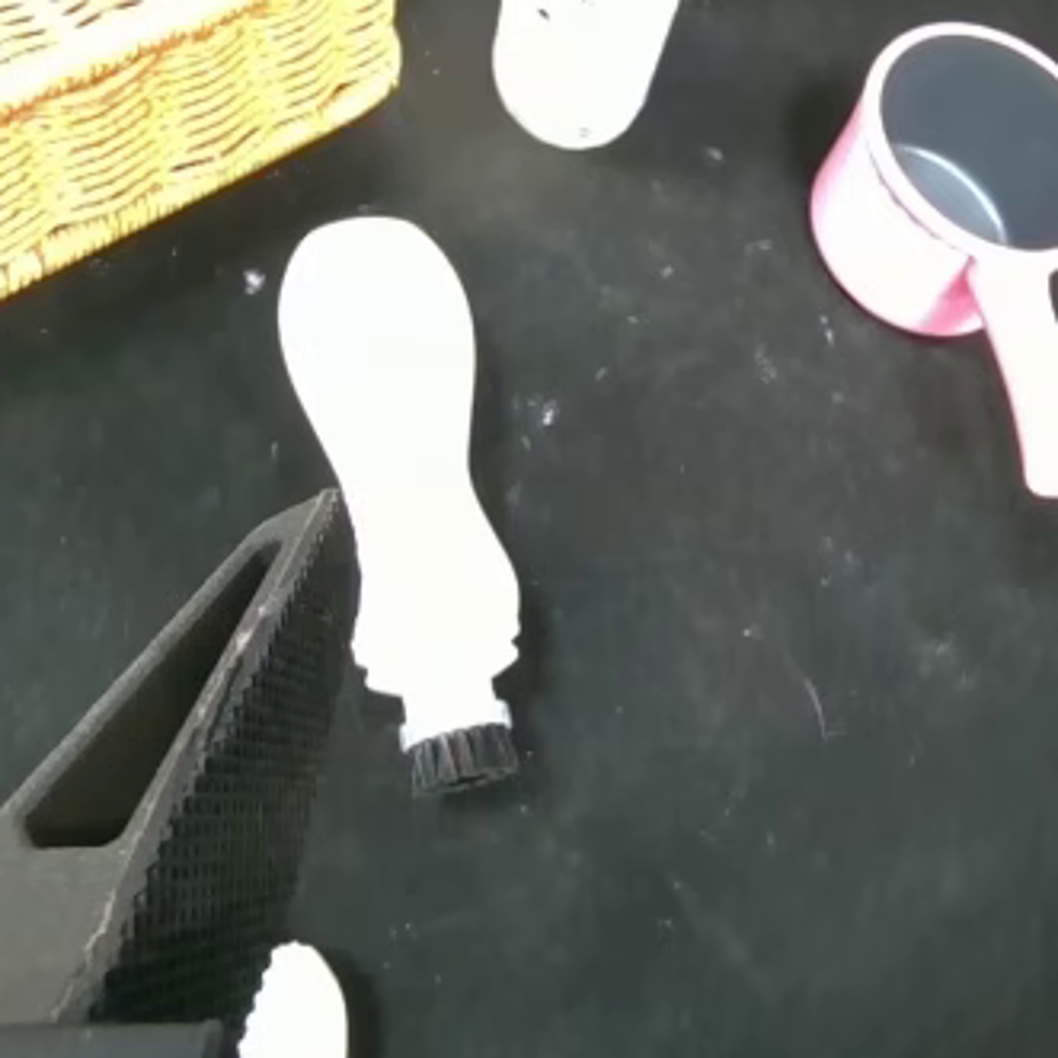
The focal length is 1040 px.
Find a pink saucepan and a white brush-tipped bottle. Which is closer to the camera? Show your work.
Pink saucepan: at (970, 183), depth: about 35.8 cm
White brush-tipped bottle: at (372, 305), depth: about 26.4 cm
Depths: 26.4 < 35.8
Closer: white brush-tipped bottle
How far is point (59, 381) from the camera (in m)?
0.269
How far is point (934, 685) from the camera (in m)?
0.305
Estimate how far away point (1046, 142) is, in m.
0.336
